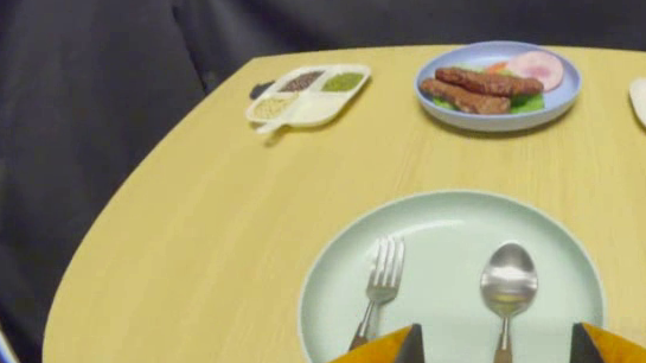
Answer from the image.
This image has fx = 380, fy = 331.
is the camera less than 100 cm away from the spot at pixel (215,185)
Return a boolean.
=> true
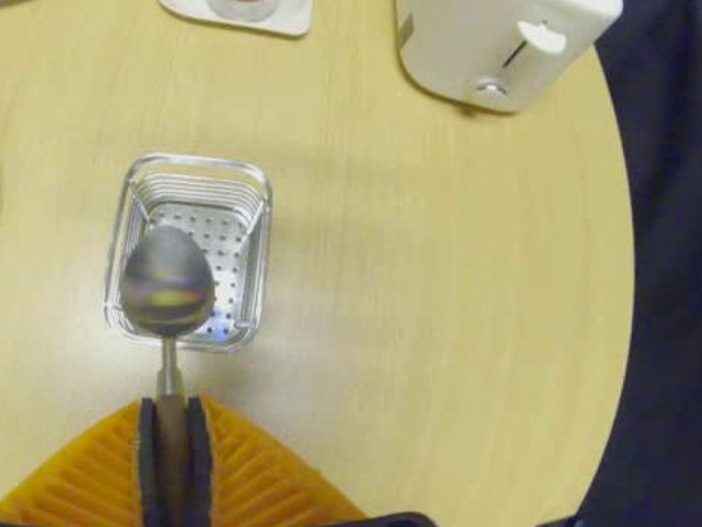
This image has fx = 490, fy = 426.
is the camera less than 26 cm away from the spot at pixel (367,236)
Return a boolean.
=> false
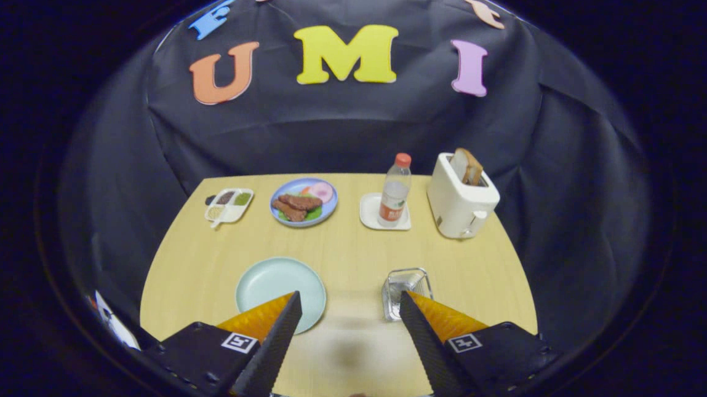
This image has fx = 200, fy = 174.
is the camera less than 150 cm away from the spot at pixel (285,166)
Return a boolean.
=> true
